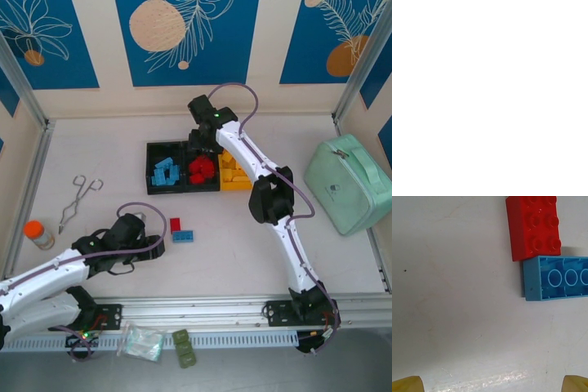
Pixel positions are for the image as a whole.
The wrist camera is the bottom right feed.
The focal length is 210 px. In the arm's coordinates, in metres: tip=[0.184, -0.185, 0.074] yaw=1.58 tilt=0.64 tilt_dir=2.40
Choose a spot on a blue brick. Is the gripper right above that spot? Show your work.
Blue brick: pixel (563, 278)
Spot straight below the gripper: (453, 359)
Gap right in the image ≈ 0.078 m
Gap up in the image ≈ 0.056 m
Image right, in the arm's axes = (cos(yaw), sin(yaw)) = (cos(1.58), sin(1.58)) = (-0.009, 1.000)
Image up, in the arm's axes = (-sin(yaw), cos(yaw)) = (-1.000, -0.009)
Move = gap right × image right + gap up × image up = 0.078 × (-0.009, 1.000) + 0.056 × (-1.000, -0.009) = (-0.057, 0.077) m
New position = tip + move = (0.184, -0.185) + (-0.057, 0.077) = (0.127, -0.108) m
Distance to move = √((-0.057)² + 0.077²) = 0.096 m
Lined up (within 0.02 m)? 0.096 ≥ 0.02, so no
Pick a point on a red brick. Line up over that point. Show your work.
Red brick: pixel (533, 223)
Spot straight below the gripper: (453, 359)
Gap right in the image ≈ 0.051 m
Gap up in the image ≈ 0.094 m
Image right, in the arm's axes = (cos(yaw), sin(yaw)) = (cos(1.58), sin(1.58)) = (-0.009, 1.000)
Image up, in the arm's axes = (-sin(yaw), cos(yaw)) = (-1.000, -0.009)
Move = gap right × image right + gap up × image up = 0.051 × (-0.009, 1.000) + 0.094 × (-1.000, -0.009) = (-0.094, 0.050) m
New position = tip + move = (0.184, -0.185) + (-0.094, 0.050) = (0.090, -0.135) m
Distance to move = √((-0.094)² + 0.050²) = 0.106 m
Already lined up (within 0.02 m)? 0.106 ≥ 0.02, so no
